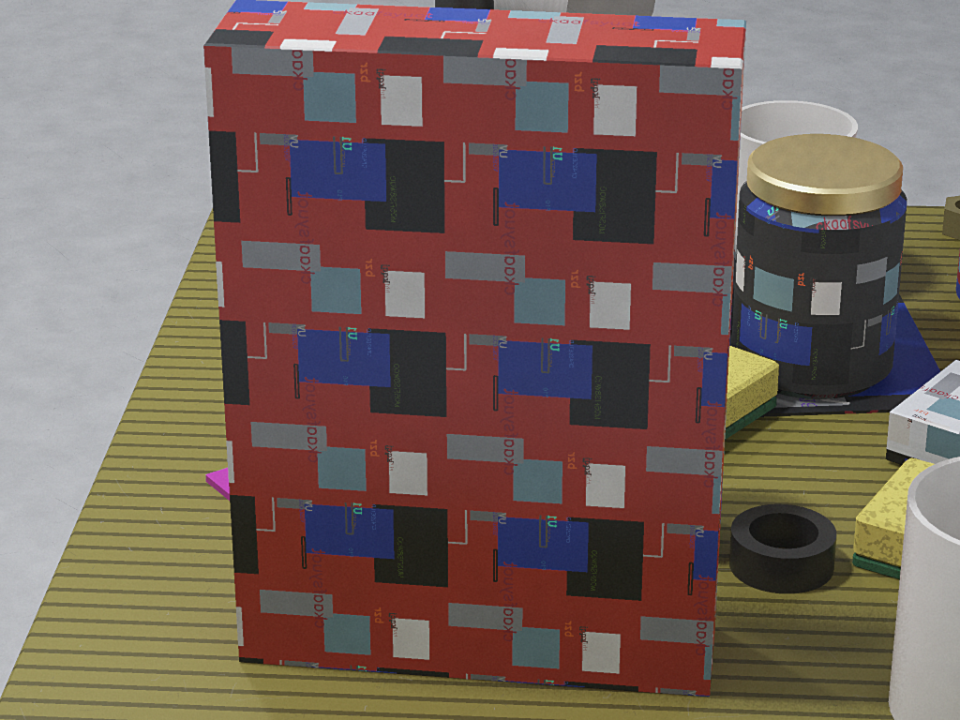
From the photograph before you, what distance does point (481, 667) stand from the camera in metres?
1.01

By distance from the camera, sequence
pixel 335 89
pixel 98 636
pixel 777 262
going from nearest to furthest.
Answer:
1. pixel 335 89
2. pixel 98 636
3. pixel 777 262

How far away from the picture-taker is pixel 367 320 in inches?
37.05

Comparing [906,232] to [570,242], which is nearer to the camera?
[570,242]

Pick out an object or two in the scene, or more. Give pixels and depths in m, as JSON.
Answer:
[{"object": "jar", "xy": [820, 262], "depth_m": 1.197}]

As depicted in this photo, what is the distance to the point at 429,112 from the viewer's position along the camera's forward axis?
2.944 feet

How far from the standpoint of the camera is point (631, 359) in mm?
934

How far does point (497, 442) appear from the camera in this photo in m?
0.96

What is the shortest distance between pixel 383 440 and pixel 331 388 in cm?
3.1

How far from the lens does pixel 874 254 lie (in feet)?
3.94

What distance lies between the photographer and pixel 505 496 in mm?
970

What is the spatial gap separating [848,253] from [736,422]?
103 millimetres

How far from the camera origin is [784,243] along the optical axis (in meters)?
1.20

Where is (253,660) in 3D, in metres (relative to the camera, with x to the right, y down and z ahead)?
(-0.098, 0.131, 1.024)

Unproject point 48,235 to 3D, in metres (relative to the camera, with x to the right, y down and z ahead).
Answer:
(-0.566, -0.163, 3.087)

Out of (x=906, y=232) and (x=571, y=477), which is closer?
(x=571, y=477)

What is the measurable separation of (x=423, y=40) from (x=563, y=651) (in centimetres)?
27.2

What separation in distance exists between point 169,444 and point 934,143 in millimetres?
2342
